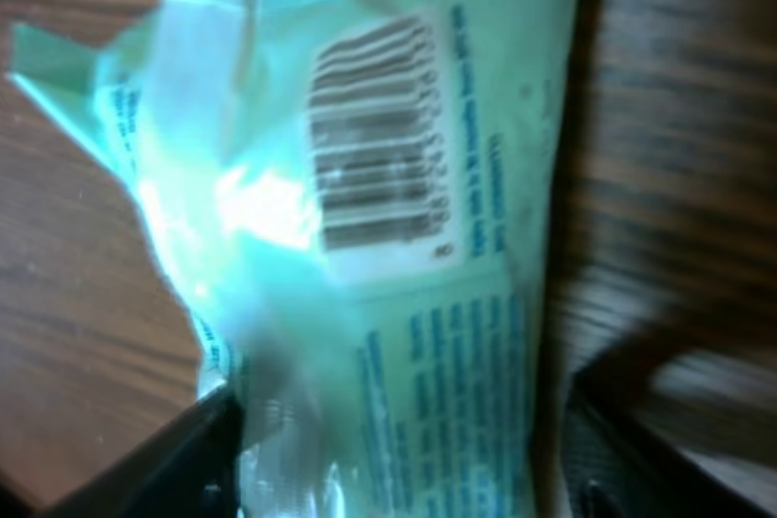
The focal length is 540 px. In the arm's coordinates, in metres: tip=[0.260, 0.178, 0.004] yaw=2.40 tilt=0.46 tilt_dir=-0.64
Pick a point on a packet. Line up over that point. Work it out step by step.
Packet: pixel (395, 417)
Going straight down, the gripper lands at: (402, 414)
Gap right in the image ≈ 0.004 m
Gap up in the image ≈ 0.012 m
Image right, in the arm's axes = (cos(yaw), sin(yaw)) = (cos(2.40), sin(2.40)) = (-0.737, 0.675)
Image up, in the arm's axes = (-sin(yaw), cos(yaw)) = (-0.675, -0.737)
Move = gap right * image right + gap up * image up = 0.004 * (-0.737, 0.675) + 0.012 * (-0.675, -0.737) = (-0.011, -0.006) m
Goal = tip + move = (0.260, 0.178) + (-0.011, -0.006) = (0.249, 0.172) m
Distance to move = sqrt((-0.011)^2 + (-0.006)^2) = 0.013 m
Lined up already (within 0.02 m)? 0.013 < 0.02, so yes
